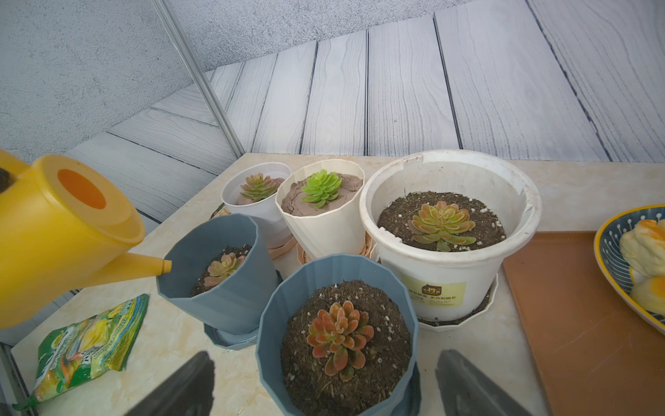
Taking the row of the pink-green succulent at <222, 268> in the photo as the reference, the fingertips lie below it.
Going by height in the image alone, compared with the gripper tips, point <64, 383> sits lower.
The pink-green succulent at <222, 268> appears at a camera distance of 32.0 centimeters.
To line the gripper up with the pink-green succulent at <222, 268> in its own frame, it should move 14.7 centimeters to the left and 10.9 centimeters down.
